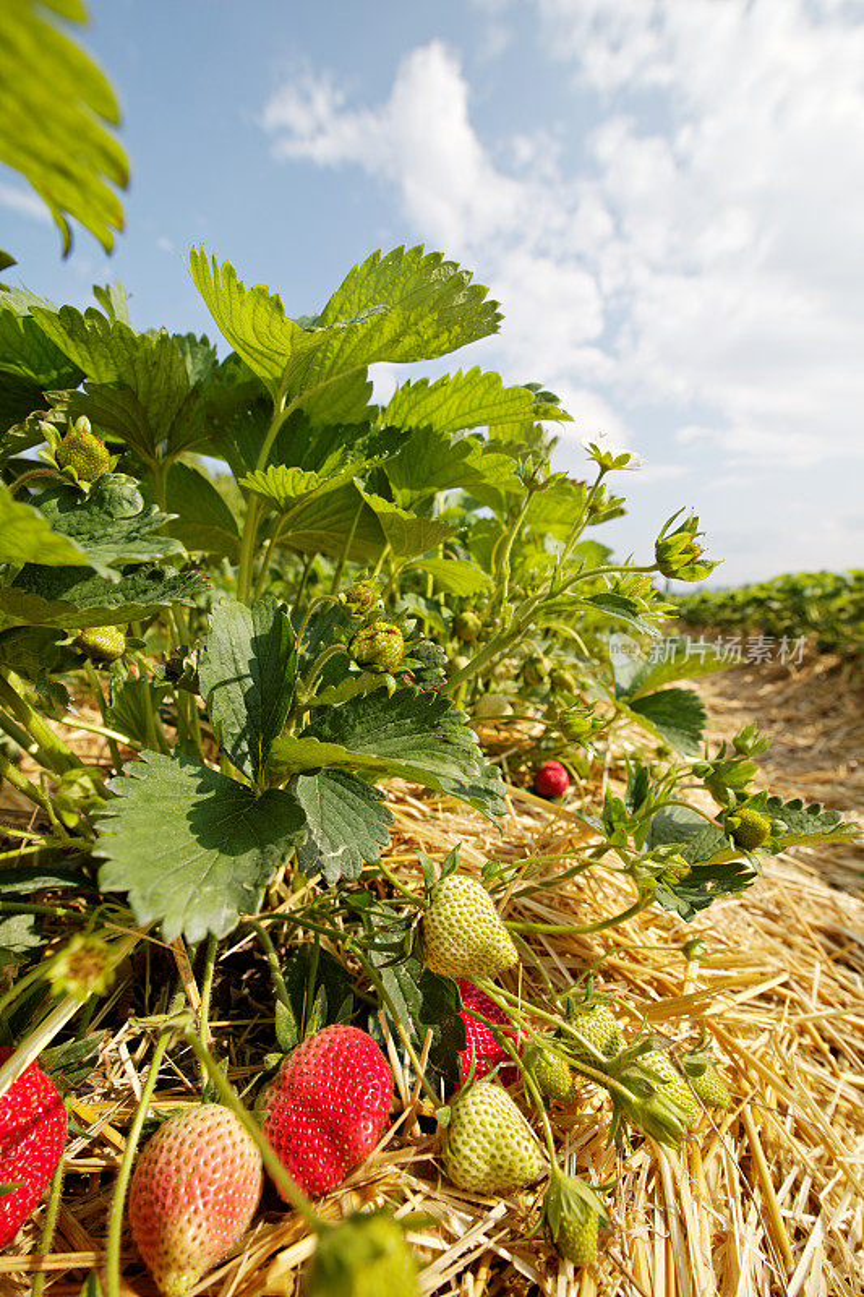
line length the point at <154, 398> to the unripe green strawberry at pixel <490, 1142> (cm): 22.5
distance between the red ripe strawberry at pixel <328, 1106> and the point at <248, 649> (cm): 12.1
the red ripe strawberry at pixel <328, 1106> range from camera (cm): 19.2
